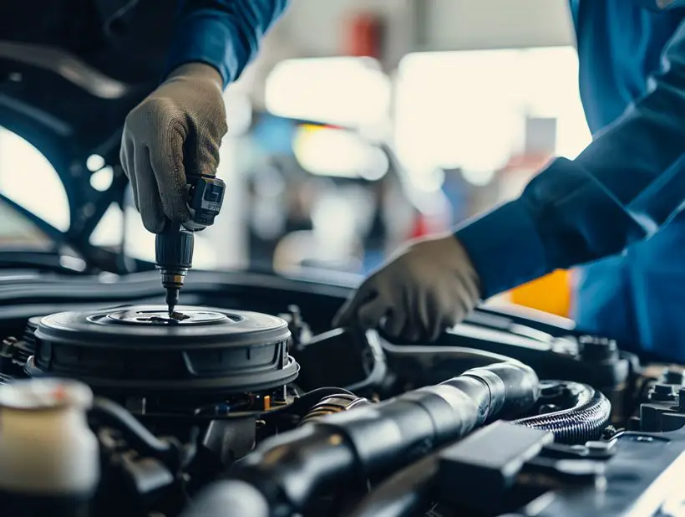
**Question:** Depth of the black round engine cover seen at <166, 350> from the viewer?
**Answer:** approximately 1.02 m

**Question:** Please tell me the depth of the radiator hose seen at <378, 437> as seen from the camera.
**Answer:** approximately 0.93 m

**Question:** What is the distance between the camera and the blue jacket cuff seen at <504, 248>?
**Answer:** approximately 1.43 m

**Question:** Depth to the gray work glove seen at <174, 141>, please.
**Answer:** approximately 1.33 m

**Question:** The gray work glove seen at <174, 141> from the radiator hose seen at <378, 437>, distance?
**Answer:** approximately 0.53 m

